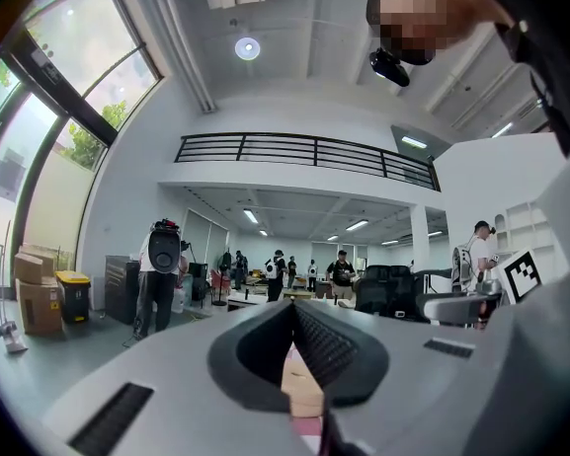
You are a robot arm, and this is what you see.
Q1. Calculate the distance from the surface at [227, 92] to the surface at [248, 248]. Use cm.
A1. 585.9 cm

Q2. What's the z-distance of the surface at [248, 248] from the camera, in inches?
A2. 259.6 in

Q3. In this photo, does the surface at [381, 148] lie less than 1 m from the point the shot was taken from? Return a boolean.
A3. false

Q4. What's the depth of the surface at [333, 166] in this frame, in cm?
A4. 274.6 cm

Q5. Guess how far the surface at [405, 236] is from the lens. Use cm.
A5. 505.7 cm

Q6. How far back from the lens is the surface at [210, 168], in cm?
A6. 252.3 cm

